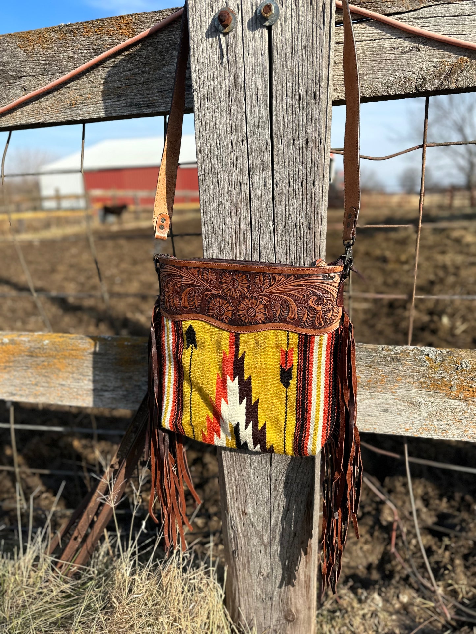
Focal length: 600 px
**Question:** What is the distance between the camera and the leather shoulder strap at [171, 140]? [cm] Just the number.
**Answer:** 85.1

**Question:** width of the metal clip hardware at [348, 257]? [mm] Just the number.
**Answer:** 16

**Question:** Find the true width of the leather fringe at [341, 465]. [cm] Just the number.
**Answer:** 5.5

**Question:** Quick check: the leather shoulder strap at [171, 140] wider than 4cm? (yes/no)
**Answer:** no

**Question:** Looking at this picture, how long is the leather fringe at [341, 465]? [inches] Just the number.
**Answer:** 15.7

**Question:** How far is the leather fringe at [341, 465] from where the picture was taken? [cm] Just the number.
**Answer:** 83.9

